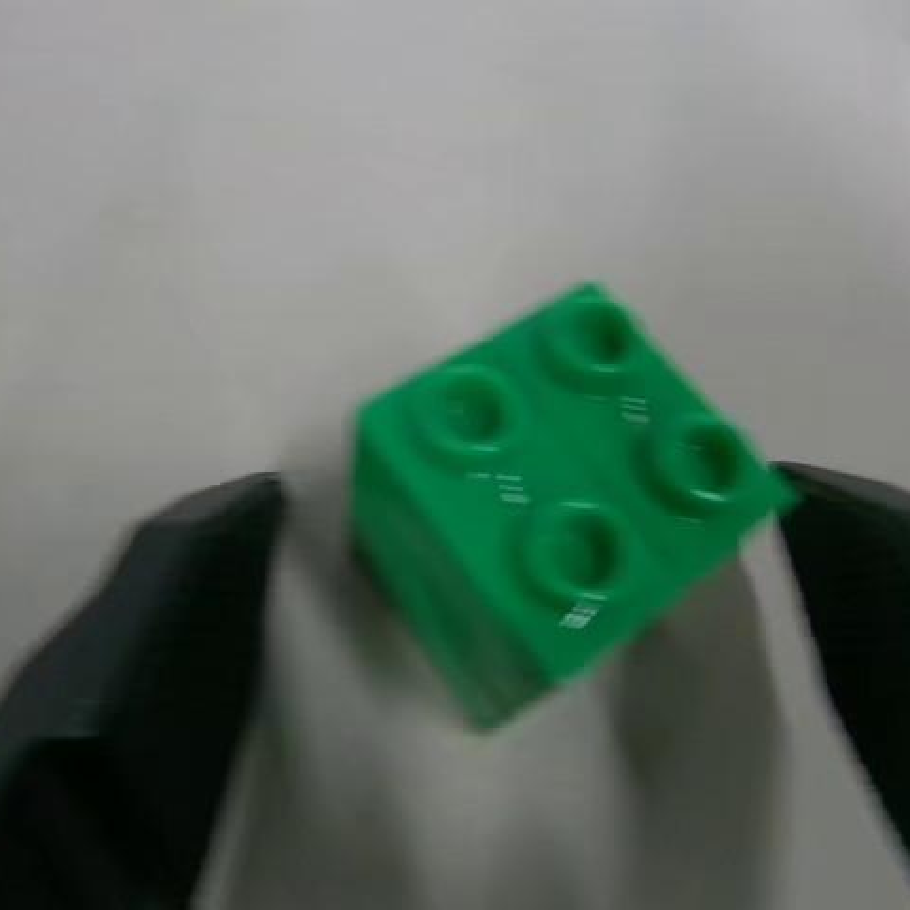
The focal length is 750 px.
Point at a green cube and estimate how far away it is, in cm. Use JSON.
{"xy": [548, 484], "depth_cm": 7.9}
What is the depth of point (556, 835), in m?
0.088
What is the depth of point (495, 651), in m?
0.078
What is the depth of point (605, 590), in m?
0.072
